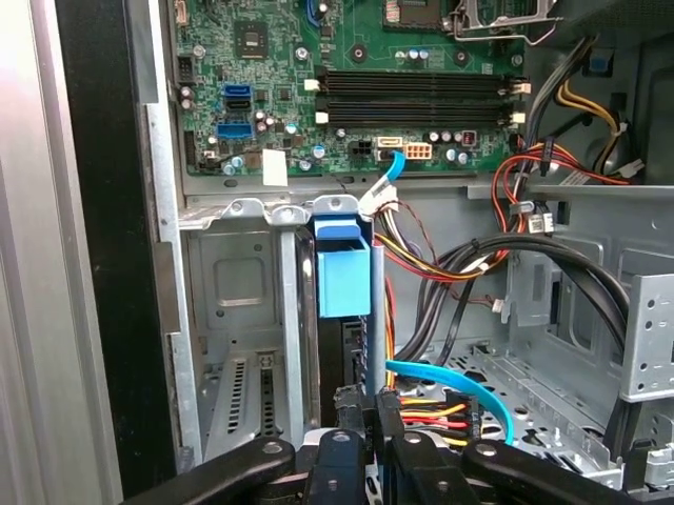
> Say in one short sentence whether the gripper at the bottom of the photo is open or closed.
The gripper looks closed or nearly closed, with its fingers close together.
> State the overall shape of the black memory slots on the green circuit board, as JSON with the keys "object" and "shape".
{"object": "memory slots", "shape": "long, narrow rectangle"}
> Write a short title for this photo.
Inside an Open Desktop Computer
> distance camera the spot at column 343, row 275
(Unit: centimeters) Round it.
17cm
